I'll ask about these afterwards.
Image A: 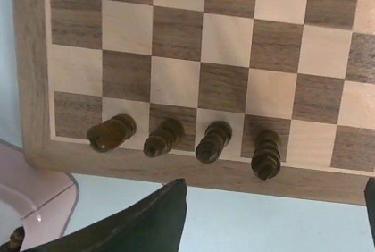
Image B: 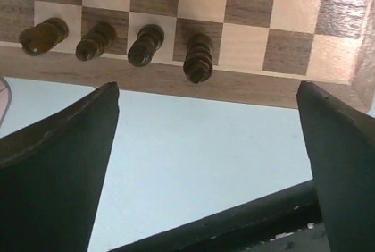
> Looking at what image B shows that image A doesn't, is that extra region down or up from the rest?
down
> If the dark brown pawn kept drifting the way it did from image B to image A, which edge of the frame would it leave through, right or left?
right
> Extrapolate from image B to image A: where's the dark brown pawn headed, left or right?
right
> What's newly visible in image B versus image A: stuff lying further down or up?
down
